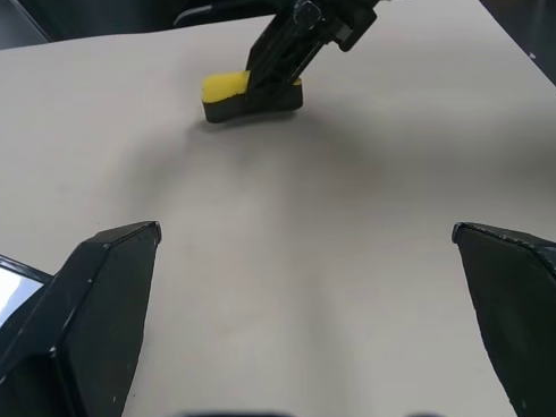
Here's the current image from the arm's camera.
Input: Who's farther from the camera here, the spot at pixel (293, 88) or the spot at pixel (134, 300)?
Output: Given the spot at pixel (293, 88) and the spot at pixel (134, 300), the farther one from the lens is the spot at pixel (293, 88).
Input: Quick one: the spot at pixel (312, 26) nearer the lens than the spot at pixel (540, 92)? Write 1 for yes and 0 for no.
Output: 1
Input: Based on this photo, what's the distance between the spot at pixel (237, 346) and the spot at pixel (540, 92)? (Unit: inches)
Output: A string stretched from the spot at pixel (237, 346) to the spot at pixel (540, 92) would measure 10.9 inches.
